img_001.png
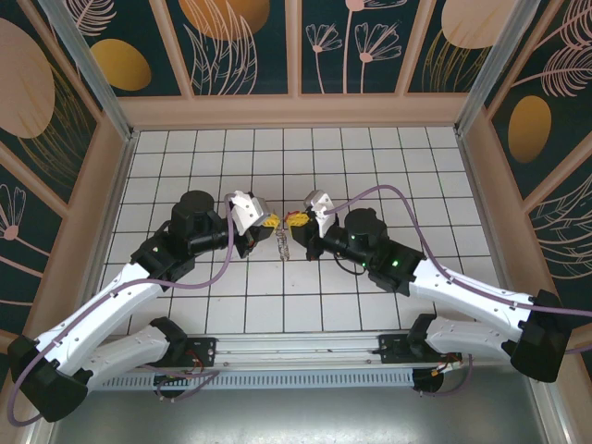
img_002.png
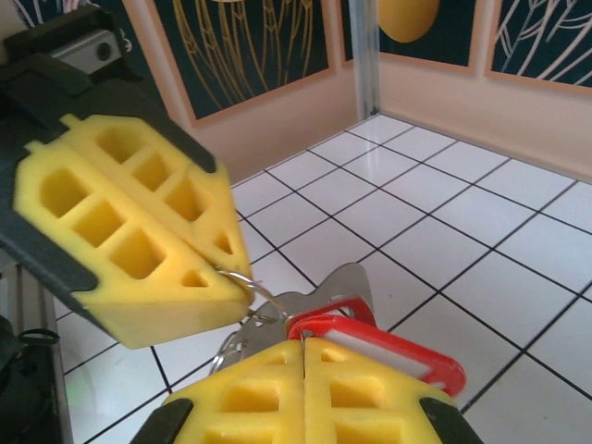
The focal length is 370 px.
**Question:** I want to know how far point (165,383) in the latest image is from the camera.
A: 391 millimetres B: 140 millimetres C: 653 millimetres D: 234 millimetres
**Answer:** A: 391 millimetres

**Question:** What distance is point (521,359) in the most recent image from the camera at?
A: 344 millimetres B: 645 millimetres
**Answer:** A: 344 millimetres

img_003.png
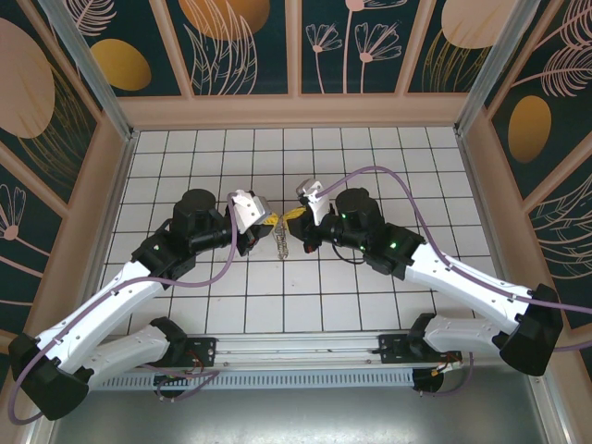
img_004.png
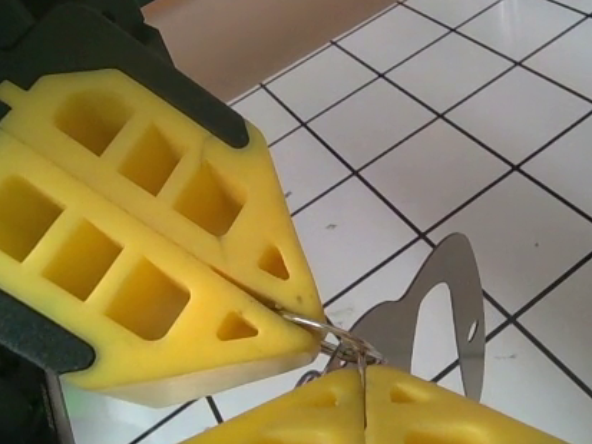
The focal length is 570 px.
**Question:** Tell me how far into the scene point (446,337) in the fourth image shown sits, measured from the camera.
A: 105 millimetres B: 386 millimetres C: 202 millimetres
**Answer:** B: 386 millimetres

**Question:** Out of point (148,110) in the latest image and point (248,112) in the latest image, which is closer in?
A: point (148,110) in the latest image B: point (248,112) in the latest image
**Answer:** A: point (148,110) in the latest image

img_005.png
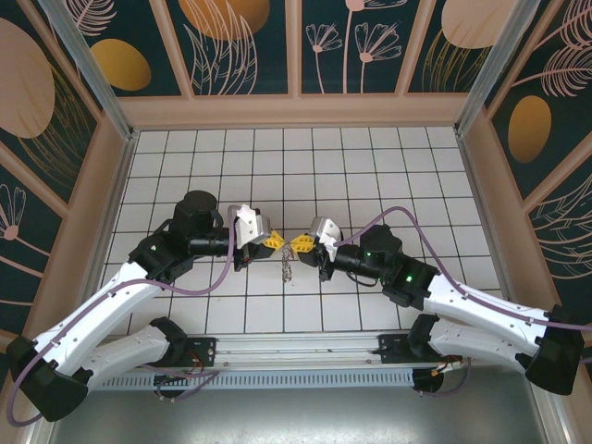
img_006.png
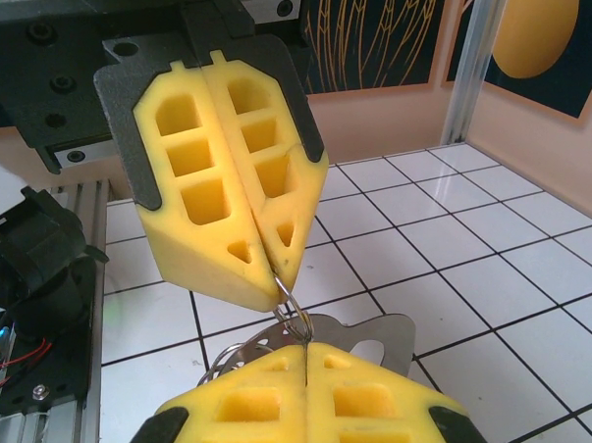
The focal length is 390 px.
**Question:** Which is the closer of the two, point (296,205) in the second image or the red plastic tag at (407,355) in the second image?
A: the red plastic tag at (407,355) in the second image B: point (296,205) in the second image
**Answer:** A: the red plastic tag at (407,355) in the second image

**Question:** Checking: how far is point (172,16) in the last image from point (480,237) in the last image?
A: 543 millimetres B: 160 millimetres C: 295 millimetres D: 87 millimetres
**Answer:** A: 543 millimetres

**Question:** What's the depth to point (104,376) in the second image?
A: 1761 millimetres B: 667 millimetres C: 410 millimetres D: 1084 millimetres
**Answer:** C: 410 millimetres

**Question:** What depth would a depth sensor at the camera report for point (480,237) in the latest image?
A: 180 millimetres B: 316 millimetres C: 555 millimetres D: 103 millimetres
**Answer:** C: 555 millimetres

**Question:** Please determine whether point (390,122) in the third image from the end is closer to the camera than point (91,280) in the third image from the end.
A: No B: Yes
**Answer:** A: No

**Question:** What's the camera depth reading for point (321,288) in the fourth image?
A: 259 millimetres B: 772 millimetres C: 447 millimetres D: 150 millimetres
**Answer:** C: 447 millimetres

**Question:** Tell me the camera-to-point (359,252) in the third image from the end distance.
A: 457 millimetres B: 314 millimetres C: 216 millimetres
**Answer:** A: 457 millimetres

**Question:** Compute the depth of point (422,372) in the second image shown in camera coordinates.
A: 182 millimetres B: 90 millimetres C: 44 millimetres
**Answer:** B: 90 millimetres

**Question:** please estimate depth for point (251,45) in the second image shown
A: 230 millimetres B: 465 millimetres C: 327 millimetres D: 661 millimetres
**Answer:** D: 661 millimetres

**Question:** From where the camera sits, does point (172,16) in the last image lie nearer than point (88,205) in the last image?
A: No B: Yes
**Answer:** B: Yes

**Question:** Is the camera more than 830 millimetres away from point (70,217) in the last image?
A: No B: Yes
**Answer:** A: No

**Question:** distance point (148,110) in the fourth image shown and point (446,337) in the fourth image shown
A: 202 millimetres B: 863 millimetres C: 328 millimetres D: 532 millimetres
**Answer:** C: 328 millimetres

